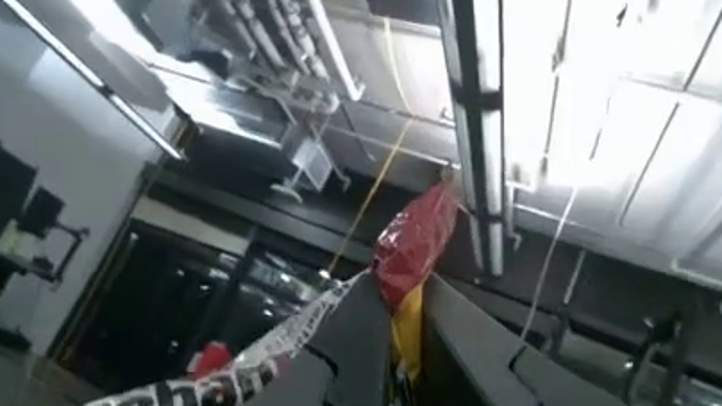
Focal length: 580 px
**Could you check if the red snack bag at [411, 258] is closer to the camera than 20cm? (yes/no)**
Yes

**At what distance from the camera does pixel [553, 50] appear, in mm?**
Around 2902mm.

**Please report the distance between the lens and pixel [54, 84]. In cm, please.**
430.9cm from the camera.

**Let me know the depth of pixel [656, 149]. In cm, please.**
328.2cm, roughly.

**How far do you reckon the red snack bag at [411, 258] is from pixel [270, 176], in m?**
Somewhere around 5.301m.

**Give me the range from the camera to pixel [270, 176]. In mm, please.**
I'd say 5320mm.

